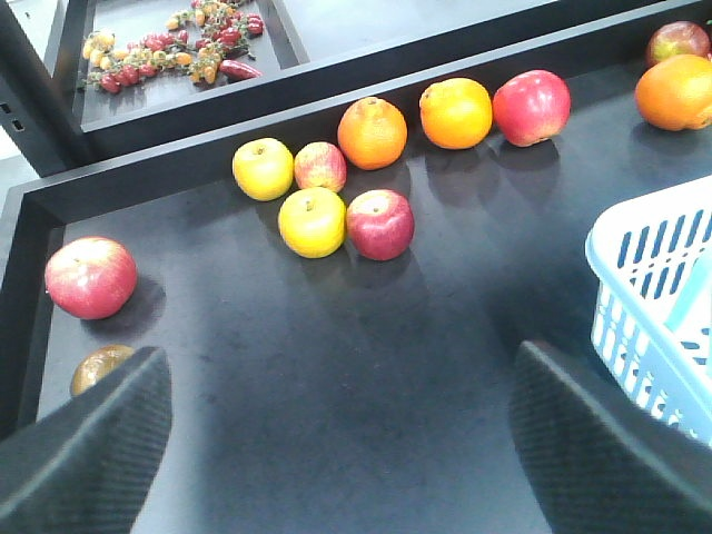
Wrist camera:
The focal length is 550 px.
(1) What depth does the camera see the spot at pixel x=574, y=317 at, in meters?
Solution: The spot at pixel x=574, y=317 is at a depth of 0.558 m.
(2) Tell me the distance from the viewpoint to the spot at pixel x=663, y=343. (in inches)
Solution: In this image, the depth of the spot at pixel x=663, y=343 is roughly 14.7 in.
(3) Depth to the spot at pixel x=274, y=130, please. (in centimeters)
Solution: Looking through the camera, the spot at pixel x=274, y=130 is about 76.2 cm away.
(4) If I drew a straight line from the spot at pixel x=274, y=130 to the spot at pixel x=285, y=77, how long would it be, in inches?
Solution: Straight-line distance, the spot at pixel x=274, y=130 to the spot at pixel x=285, y=77: 4.5 in.
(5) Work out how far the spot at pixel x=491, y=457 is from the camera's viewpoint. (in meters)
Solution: The distance between the lens and the spot at pixel x=491, y=457 is 0.477 m.
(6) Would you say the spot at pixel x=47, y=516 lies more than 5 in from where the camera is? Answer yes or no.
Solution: no
